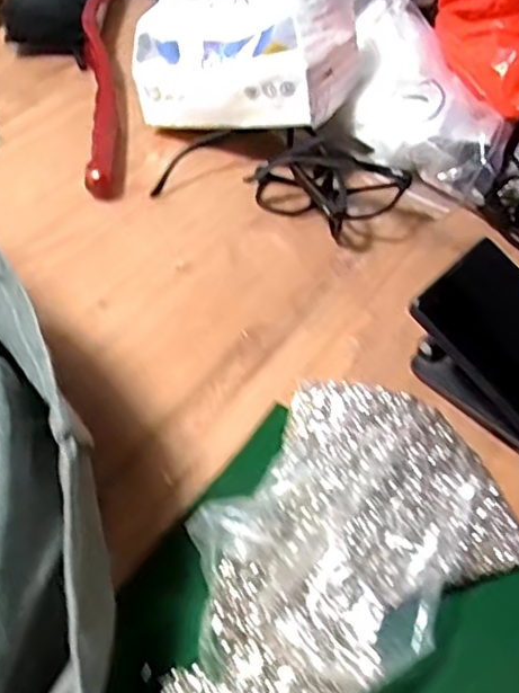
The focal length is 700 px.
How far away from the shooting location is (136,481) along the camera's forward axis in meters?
0.393

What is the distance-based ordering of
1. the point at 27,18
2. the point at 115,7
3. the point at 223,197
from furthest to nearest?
1. the point at 115,7
2. the point at 27,18
3. the point at 223,197

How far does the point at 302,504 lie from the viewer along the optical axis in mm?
359

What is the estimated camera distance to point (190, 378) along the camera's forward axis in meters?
0.432

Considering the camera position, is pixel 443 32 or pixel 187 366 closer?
pixel 187 366

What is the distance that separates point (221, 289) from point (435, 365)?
0.511 ft

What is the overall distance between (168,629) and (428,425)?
170 millimetres

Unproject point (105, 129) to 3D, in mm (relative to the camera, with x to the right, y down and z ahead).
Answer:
(-123, -174, 560)

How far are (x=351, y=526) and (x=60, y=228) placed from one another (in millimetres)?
306

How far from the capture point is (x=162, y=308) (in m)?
0.467

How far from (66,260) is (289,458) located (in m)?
0.230

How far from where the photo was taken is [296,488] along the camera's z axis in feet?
1.189

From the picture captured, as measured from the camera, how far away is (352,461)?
364mm

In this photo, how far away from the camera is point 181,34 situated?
540 millimetres

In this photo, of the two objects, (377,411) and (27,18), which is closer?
(377,411)

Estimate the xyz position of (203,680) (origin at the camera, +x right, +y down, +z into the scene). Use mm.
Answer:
(-26, 153, 323)

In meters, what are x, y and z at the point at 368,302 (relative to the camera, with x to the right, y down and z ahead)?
(0.076, -0.031, 0.481)

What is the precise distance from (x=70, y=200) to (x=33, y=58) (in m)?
0.216

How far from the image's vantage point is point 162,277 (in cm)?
48.7

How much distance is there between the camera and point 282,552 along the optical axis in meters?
0.351

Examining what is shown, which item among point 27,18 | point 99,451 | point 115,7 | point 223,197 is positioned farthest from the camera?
point 115,7

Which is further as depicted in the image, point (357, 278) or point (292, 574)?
point (357, 278)

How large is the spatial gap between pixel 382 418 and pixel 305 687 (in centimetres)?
13.7
